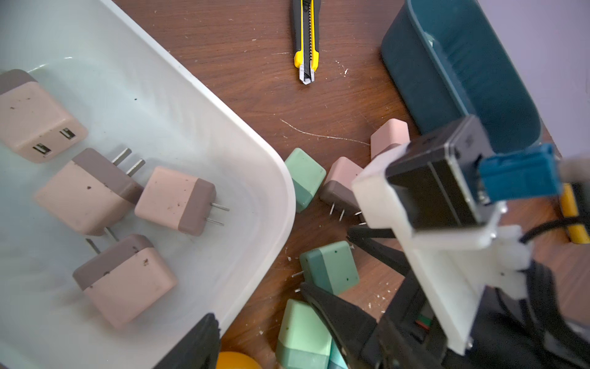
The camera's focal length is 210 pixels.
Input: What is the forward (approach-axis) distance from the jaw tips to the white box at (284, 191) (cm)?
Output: 7.7 cm
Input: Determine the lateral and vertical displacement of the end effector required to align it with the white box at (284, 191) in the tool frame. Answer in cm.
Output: Left 0.8 cm and up 2.4 cm
